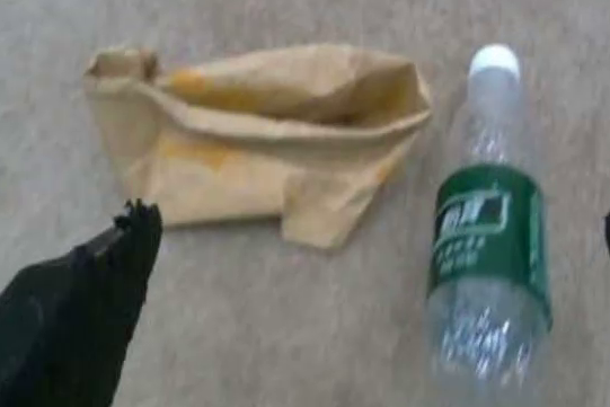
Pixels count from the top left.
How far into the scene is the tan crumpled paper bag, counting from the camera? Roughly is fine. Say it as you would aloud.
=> thirty-one centimetres
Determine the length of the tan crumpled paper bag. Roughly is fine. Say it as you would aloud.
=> seventeen centimetres
